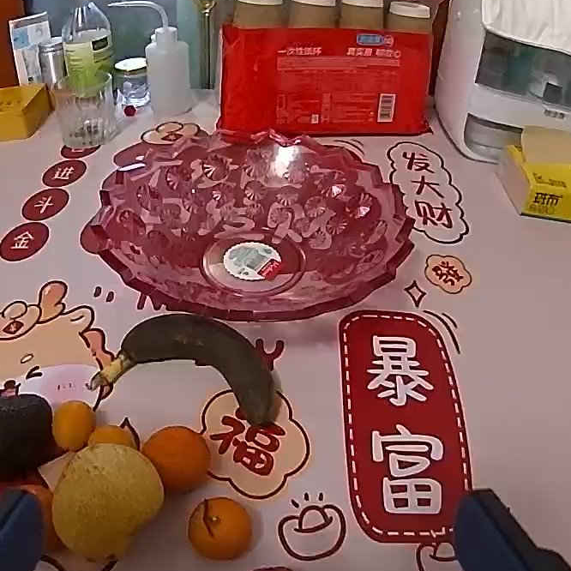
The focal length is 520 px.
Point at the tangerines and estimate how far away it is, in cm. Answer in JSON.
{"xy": [177, 458], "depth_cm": 32.4}
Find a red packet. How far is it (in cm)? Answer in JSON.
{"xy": [323, 84], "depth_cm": 60.2}
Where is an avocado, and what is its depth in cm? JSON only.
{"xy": [1, 433], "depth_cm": 32.1}
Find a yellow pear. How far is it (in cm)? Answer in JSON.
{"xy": [107, 502], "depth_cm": 27.0}
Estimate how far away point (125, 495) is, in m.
0.27
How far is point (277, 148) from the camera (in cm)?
52.5
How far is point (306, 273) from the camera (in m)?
0.48
